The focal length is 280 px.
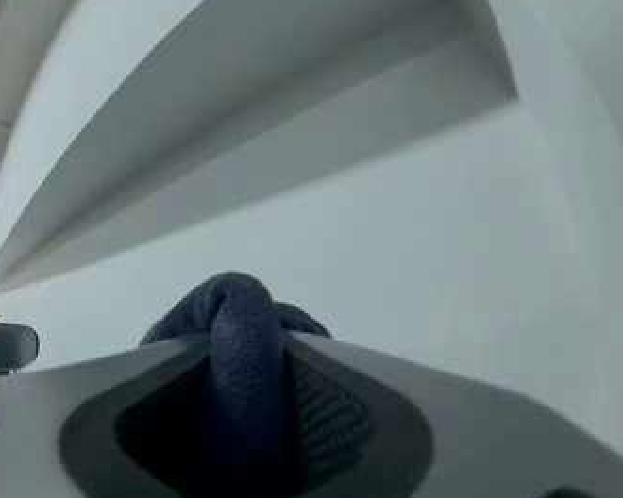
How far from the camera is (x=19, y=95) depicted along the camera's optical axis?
1322 mm

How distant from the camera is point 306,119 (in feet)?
1.074

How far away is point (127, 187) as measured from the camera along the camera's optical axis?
530 mm

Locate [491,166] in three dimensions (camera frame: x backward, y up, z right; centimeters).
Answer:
(-23.8, 6.7, 16.5)

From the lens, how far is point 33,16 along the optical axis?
0.831 metres

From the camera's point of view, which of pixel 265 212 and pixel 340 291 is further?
pixel 265 212

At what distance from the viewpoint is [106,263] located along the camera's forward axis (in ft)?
1.827

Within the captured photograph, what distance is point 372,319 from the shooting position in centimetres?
28.9

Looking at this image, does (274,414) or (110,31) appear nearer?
(274,414)

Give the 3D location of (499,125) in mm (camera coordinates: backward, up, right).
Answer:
(-233, 105, 178)

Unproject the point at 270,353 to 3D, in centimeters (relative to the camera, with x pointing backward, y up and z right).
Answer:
(-9.1, -3.4, -1.2)

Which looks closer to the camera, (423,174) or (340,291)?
(423,174)

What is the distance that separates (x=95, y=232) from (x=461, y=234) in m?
0.763

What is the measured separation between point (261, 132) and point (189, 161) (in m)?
0.154

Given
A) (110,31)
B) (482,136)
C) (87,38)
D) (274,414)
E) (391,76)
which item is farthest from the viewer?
(87,38)

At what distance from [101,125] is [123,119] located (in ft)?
0.134

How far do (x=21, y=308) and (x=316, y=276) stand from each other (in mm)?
1696

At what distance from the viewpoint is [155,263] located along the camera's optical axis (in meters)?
0.460

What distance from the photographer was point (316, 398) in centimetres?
8.3

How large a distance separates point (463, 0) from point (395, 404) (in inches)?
13.28

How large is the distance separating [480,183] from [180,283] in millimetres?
418

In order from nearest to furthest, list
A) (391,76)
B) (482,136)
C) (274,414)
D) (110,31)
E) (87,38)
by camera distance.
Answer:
1. (274,414)
2. (482,136)
3. (391,76)
4. (110,31)
5. (87,38)

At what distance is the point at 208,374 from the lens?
0.086 m
